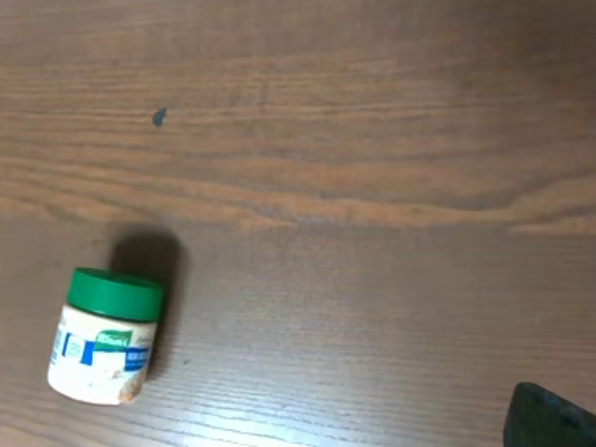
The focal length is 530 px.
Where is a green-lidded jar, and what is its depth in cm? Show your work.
Location: (114, 301)
Edges: (59, 326), (149, 348)
Size in pixels = sqrt((149 - 59)**2 + (348 - 326)**2) = 93 px
Real size ~ 6.2 cm
Depth = focal length * real size / size in pixels = 530 * 6.2 / 93 = 35.3 cm
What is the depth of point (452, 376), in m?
0.346
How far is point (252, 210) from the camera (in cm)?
39.2
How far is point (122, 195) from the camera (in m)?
0.422
